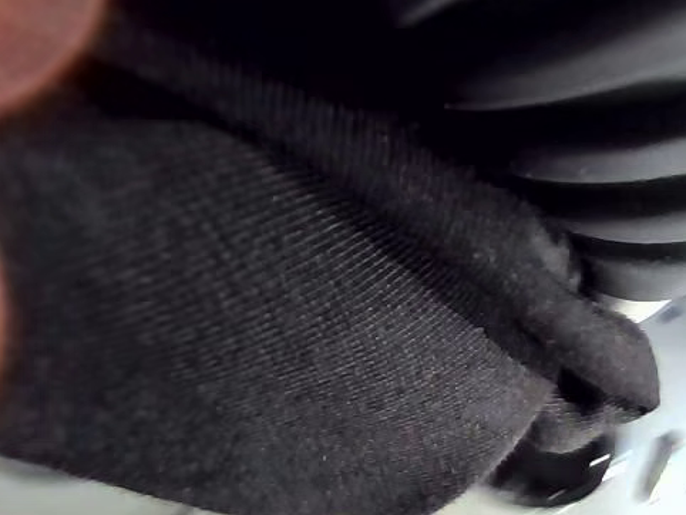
**Question:** Range to the spot at pixel (631, 29)?
**Answer:** ~1.8 in

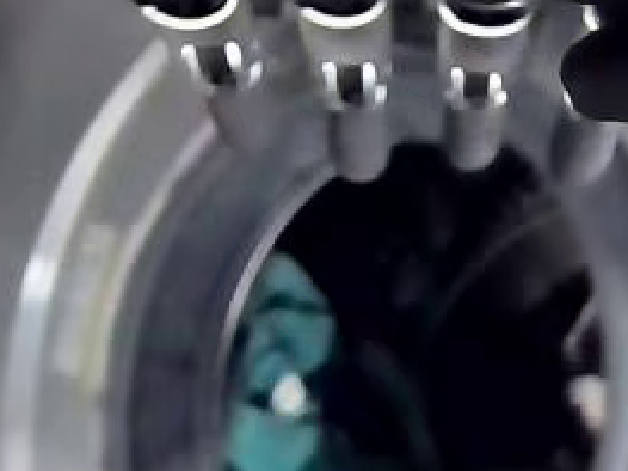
**Question:** Range to the spot at pixel (144, 467)?
**Answer:** ~16.7 in

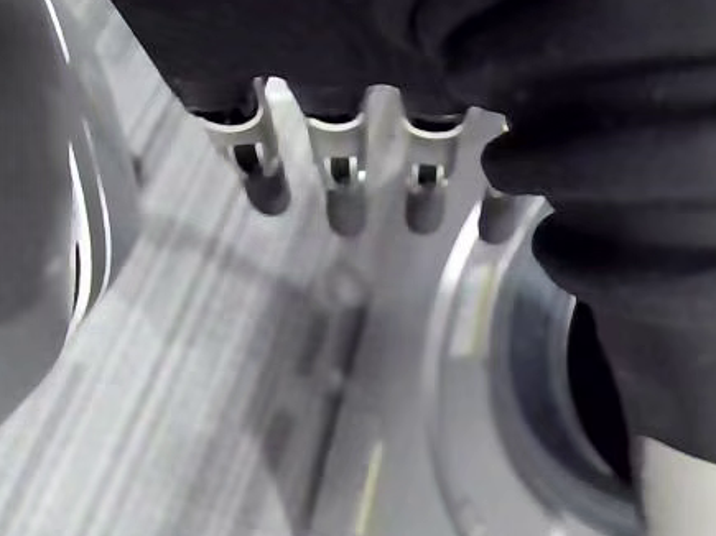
**Question:** Range to the spot at pixel (479, 357)?
**Answer:** ~16.5 in

